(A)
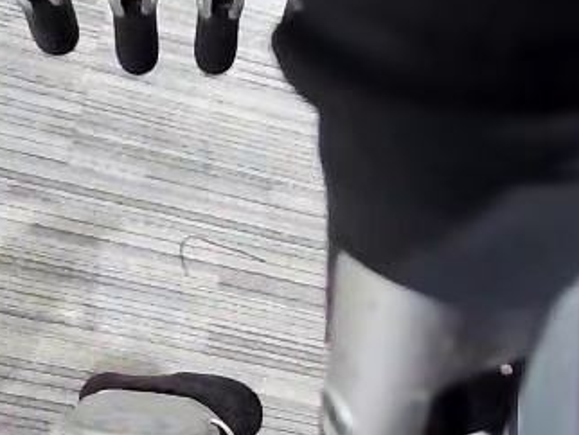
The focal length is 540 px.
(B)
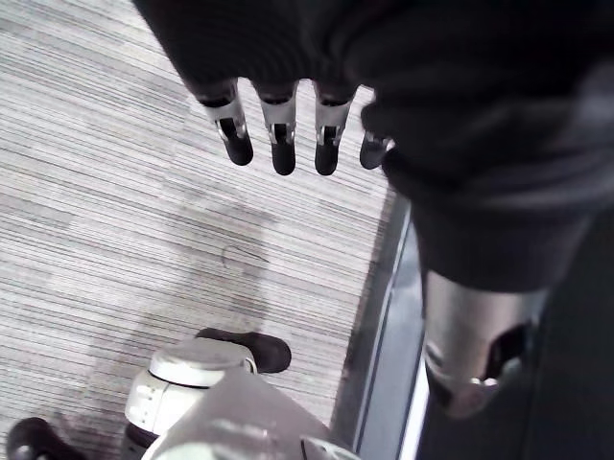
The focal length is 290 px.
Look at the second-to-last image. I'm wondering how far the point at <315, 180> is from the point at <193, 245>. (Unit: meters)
Around 0.165 m

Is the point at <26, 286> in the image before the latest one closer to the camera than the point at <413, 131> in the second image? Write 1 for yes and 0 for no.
0

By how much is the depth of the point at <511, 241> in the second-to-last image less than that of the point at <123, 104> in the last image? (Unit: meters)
0.464 m

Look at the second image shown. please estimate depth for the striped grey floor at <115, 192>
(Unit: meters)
Around 0.528 m

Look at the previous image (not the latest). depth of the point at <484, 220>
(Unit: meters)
Around 0.074 m

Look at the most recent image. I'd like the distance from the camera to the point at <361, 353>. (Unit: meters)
Around 0.531 m

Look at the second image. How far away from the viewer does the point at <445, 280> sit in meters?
Around 0.080 m

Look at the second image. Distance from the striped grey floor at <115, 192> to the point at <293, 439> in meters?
Around 0.537 m

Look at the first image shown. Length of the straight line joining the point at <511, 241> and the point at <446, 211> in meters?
Around 0.010 m

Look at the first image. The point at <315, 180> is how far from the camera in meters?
Around 0.646 m

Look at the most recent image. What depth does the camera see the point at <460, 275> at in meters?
Around 0.076 m

